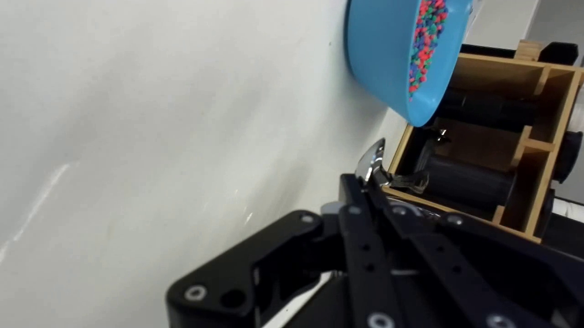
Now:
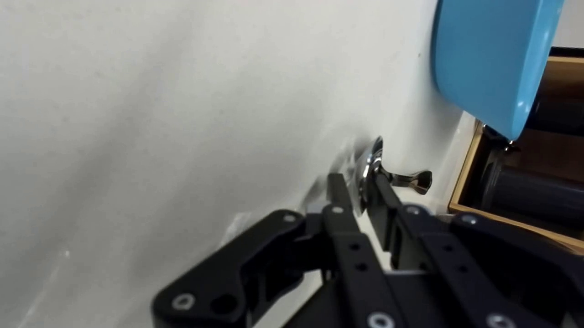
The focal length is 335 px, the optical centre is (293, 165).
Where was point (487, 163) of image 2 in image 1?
[421, 152]
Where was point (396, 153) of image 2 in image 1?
[310, 133]
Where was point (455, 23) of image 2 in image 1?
[359, 16]
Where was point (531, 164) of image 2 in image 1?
[460, 154]
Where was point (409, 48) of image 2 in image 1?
[317, 35]
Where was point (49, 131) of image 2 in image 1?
out of view
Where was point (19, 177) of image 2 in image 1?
out of view
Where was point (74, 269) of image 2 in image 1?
out of view
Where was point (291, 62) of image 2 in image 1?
[172, 37]
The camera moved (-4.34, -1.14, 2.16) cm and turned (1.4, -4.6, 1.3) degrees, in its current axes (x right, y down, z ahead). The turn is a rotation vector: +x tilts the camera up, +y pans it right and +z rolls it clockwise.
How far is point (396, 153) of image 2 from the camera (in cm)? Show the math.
In image 1: (310, 133)
Lens distortion: small
Corrected for the turn = (310, 133) rotated by (-1.4, 4.6, -1.3) degrees = (336, 140)
Parallax in x = 336 - 396 = -60 px
Pixels from centre = 336 - 293 = 43 px
Depth = (focal length * move right - pixels from centre * move ahead) / parallax = (335 * (-4.34) - 43 * 2.16) / (-60) = (-1453.9 - 92.88) / (-60) = -1546.78 / (-60) = 25.8 cm
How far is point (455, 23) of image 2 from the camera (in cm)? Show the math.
In image 1: (359, 16)
Lens distortion: small
Corrected for the turn = (359, 16) rotated by (-1.4, 4.6, -1.3) degrees = (383, 21)
Parallax in x = 383 - 455 = -72 px
Pixels from centre = 383 - 293 = 90 px
Depth = (focal length * move right - pixels from centre * move ahead) / parallax = (335 * (-4.34) - 90 * 2.16) / (-72) = (-1453.9 - 194.4) / (-72) = -1648.3 / (-72) = 22.9 cm
